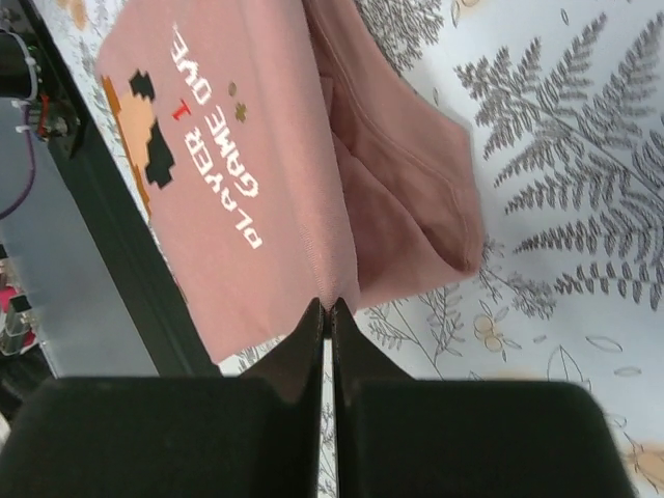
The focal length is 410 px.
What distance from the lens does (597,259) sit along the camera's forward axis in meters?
0.160

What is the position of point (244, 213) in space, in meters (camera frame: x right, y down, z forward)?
(-0.051, -0.023, 0.235)

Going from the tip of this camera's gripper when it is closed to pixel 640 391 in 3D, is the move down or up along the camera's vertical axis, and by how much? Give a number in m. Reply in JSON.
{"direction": "down", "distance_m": 0.036}

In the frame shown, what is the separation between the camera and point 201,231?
0.840 ft

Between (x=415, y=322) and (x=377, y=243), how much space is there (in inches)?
1.98

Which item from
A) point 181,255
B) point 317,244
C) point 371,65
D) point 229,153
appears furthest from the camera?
point 181,255

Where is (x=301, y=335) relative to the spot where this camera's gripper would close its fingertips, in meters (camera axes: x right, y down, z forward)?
(-0.007, 0.002, -0.044)

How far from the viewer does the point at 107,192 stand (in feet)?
1.364

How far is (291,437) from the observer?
49mm

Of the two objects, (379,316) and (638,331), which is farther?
(379,316)

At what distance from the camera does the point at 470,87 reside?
0.173 m

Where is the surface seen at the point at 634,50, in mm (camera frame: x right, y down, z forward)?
(103, -69, 137)

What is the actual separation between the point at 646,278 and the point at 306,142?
139 mm

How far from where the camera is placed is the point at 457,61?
17.4cm

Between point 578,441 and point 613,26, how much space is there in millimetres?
163

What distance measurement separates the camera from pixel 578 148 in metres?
0.154

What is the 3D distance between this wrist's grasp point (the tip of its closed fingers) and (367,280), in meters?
0.066

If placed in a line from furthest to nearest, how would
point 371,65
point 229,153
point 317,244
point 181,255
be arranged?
point 181,255
point 229,153
point 371,65
point 317,244

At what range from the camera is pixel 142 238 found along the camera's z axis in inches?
15.36

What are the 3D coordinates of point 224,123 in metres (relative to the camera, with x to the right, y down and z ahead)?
(-0.059, -0.071, 0.221)

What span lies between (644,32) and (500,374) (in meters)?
0.148

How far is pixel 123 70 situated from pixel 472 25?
0.223m

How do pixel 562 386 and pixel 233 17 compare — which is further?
pixel 233 17

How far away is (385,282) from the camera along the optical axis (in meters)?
0.209

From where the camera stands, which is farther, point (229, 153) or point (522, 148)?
point (229, 153)

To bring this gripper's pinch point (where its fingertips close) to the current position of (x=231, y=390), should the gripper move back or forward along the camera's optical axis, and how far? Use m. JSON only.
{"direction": "back", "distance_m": 0.116}

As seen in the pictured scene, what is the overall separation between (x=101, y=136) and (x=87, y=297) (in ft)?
0.780
